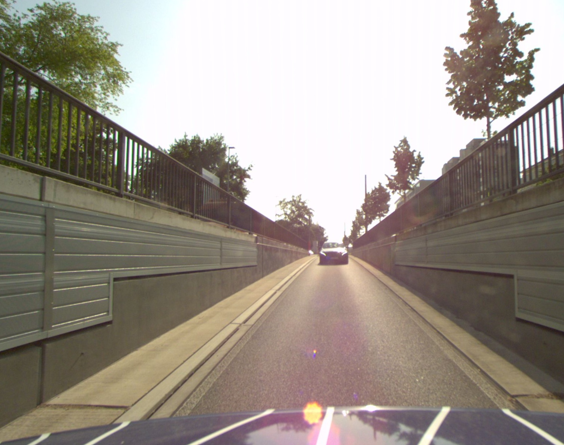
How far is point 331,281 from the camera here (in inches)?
488

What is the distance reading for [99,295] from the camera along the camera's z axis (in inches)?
166

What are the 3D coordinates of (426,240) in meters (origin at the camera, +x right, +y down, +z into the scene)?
(3.49, 0.44, 7.72)

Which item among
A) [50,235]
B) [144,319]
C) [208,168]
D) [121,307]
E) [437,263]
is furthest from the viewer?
[208,168]

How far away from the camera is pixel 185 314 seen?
6.42m

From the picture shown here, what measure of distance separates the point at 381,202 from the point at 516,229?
922 inches

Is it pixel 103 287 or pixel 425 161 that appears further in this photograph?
pixel 425 161

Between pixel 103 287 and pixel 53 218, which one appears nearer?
pixel 53 218

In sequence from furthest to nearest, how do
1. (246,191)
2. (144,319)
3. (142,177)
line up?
(246,191)
(142,177)
(144,319)

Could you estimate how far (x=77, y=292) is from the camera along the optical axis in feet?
12.8

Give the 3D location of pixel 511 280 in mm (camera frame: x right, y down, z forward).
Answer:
(2777, 692, 3714)

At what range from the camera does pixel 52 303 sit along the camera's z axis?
11.7ft

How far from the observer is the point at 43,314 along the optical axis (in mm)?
3486

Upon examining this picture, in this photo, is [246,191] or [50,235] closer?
[50,235]

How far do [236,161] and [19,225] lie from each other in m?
44.1

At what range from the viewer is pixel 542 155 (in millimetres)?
3536

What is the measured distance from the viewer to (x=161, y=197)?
6.20m

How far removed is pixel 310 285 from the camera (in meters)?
11.7

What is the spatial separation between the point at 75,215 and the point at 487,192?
5.47 m

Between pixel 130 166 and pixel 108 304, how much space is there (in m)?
2.01

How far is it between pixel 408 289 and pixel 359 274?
5.85 meters

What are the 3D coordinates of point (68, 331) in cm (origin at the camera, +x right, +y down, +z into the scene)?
(-210, 111, 376)

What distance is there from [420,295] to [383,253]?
6.37 meters
